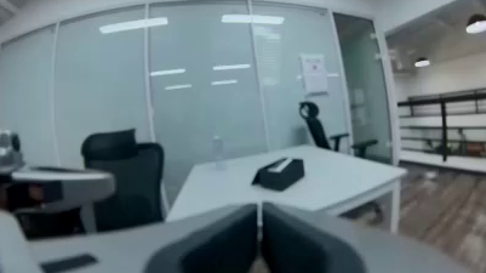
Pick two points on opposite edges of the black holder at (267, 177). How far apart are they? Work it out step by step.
Physical span ≈ 22.2 cm
Edges: (260, 185), (302, 164)
Apparent span = sqrt((302 - 260)^2 + (185 - 164)^2) = 47 px
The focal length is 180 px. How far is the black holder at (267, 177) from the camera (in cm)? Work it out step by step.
Distance from the camera = focal length * physical span / apparent span = 180 * 22.2 / 47 = 85.0 cm
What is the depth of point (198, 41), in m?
1.717
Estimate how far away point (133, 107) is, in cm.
153.2
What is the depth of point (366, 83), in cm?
245.4
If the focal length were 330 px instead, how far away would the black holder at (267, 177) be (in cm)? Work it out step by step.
Distance from the camera = focal length * physical span / apparent span = 330 * 22.2 / 47 = 155.9 cm
